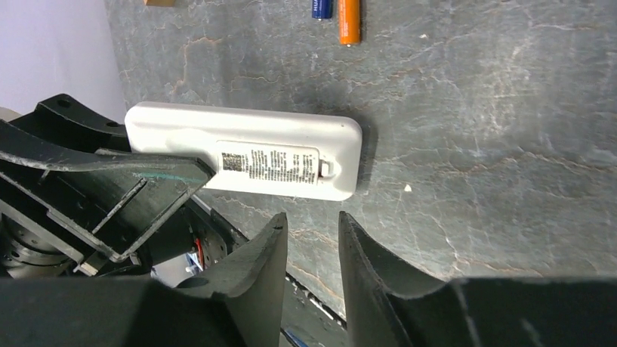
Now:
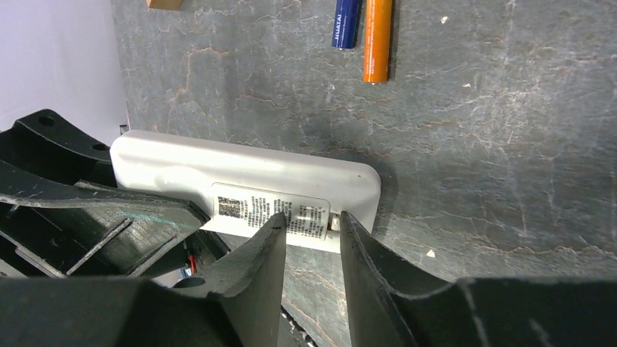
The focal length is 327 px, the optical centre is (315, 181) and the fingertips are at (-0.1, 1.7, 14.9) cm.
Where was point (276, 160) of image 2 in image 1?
[270, 117]
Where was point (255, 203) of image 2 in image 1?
[254, 156]
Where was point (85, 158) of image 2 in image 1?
[101, 133]
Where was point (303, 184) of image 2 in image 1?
[294, 136]
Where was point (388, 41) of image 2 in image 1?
[358, 7]
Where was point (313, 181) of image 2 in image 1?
[302, 132]
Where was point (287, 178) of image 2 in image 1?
[280, 131]
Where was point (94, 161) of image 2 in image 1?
[109, 135]
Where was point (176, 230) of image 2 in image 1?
[186, 185]
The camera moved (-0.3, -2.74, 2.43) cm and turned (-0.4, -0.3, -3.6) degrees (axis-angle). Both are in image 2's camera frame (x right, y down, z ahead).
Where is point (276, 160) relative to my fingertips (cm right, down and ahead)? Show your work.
Same point in image 1: (270, 117)
Lens distortion: small
With the camera's turn undone = (270, 117) rotated by (0.4, 0.3, 3.6) degrees = (276, 112)
Disparity in y = 112 - 160 = -48 px
Pixels from centre = 112 - 181 = -69 px
Depth = (focal length * move down - pixels from centre * move ahead) / disparity = (327 * (-2.74) - (-69) * 2.43) / (-48) = (-895.98 - (-167.67)) / (-48) = -728.31 / (-48) = 15.2 cm
Right of the camera = (x - centre x) * depth / focal length = (276 - 315) * 15.2 / 327 = -1.8 cm
Down from the camera = (y - centre y) * depth / focal length = (160 - 181) * 15.2 / 327 = -1.0 cm
From the fingertips = (right, down, depth) - fingertips = (-1.8, -1.0, 15.2) - (-0.1, 1.7, 14.9) = (-1.7, -2.7, 0.3) cm
If I closed now, would that point be between the fingertips? no
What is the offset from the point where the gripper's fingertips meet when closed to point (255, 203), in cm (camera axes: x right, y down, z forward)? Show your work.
Same point in image 1: (254, 156)
Lens distortion: small
With the camera's turn undone = (254, 156) rotated by (0.4, 0.3, 3.6) degrees = (257, 150)
Disparity in y = 150 - 203 = -53 px
Pixels from centre = 150 - 181 = -31 px
Depth = (focal length * move down - pixels from centre * move ahead) / disparity = (327 * (-2.74) - (-31) * 2.43) / (-53) = (-895.98 - (-75.33)) / (-53) = -820.65 / (-53) = 15.5 cm
Right of the camera = (x - centre x) * depth / focal length = (255 - 315) * 15.5 / 327 = -2.8 cm
Down from the camera = (y - centre y) * depth / focal length = (203 - 181) * 15.5 / 327 = 1.0 cm
From the fingertips = (right, down, depth) - fingertips = (-2.8, 1.0, 15.5) - (-0.1, 1.7, 14.9) = (-2.7, -0.7, 0.6) cm
If I closed now, would that point be between the fingertips? maybe
